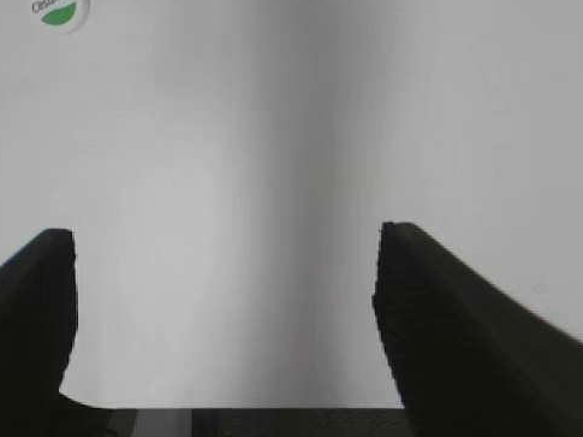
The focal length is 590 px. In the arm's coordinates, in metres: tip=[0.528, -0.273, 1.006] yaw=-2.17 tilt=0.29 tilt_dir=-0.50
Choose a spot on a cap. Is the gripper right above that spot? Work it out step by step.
Cap: pixel (60, 4)
Going straight down, the gripper lands at: (233, 137)
Offset right in the image ≈ -0.094 m
Offset up in the image ≈ 0.074 m
Image right, in the arm's axes = (cos(yaw), sin(yaw)) = (cos(-2.17), sin(-2.17)) = (-0.564, -0.826)
Image up, in the arm's axes = (-sin(yaw), cos(yaw)) = (0.826, -0.564)
Move = offset right · image right + offset up · image up = -0.094 · (-0.564, -0.826) + 0.074 · (0.826, -0.564) = (0.114, 0.036) m
New position = tip + move = (0.528, -0.273) + (0.114, 0.036) = (0.642, -0.237) m
Length of the move = √(0.114² + 0.036²) = 0.120 m
Lined up (within 0.02 m)? 0.120 ≥ 0.02, so no
